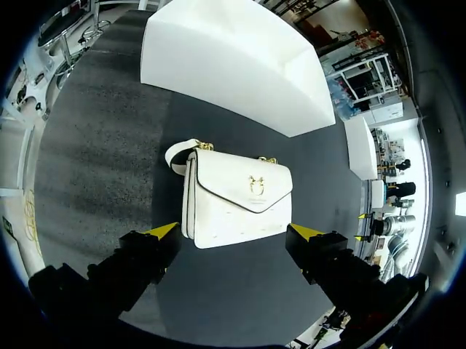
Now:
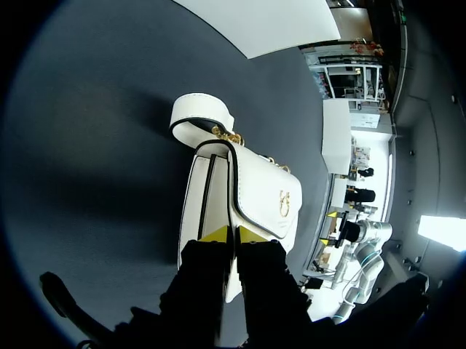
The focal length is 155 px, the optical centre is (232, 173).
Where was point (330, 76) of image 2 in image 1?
[348, 79]
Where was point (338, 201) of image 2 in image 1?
[377, 202]
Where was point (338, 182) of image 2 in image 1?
[376, 184]
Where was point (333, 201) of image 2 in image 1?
[373, 203]
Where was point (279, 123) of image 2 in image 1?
[312, 165]
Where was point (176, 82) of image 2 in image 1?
hidden
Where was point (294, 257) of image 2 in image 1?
hidden
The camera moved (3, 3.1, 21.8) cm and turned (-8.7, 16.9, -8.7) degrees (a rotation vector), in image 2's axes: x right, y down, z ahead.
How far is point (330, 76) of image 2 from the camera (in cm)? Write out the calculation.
In image 1: (348, 79)
Lens distortion: too large to triangulate
Estimated depth ≈ 245.0 cm
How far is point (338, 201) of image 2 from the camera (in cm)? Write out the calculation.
In image 1: (377, 202)
Lens distortion: too large to triangulate
Estimated depth ≈ 144.1 cm
